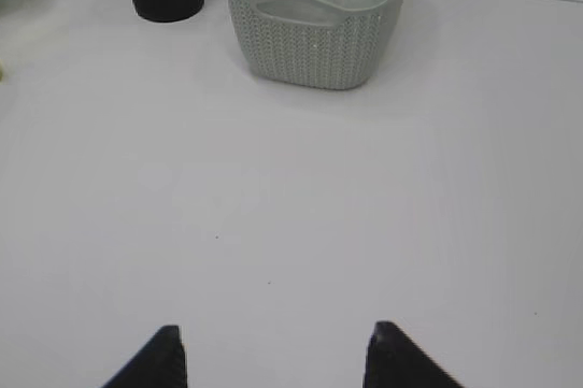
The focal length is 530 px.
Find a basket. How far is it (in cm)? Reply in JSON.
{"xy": [314, 38], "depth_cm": 45.2}
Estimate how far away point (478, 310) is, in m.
0.364
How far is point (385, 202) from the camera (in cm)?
42.3
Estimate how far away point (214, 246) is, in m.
0.402
